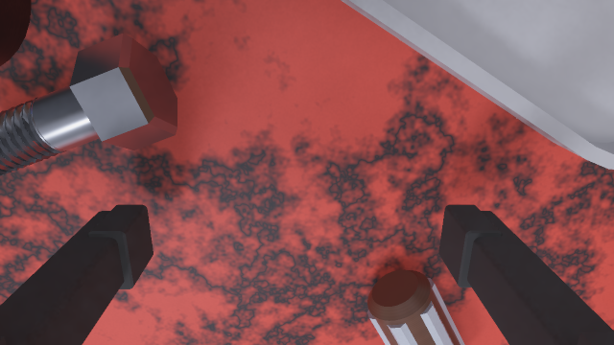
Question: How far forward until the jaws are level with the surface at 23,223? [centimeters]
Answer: 1.6 centimeters in the pointing direction.

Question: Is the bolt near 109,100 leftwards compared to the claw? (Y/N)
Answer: Y

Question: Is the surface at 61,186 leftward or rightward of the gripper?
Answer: Left, I think.

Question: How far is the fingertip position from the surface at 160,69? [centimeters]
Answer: I estimate 6.1 centimeters.

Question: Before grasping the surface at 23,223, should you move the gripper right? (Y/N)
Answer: N

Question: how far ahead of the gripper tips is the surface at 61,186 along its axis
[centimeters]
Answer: It's 1.6 centimeters.

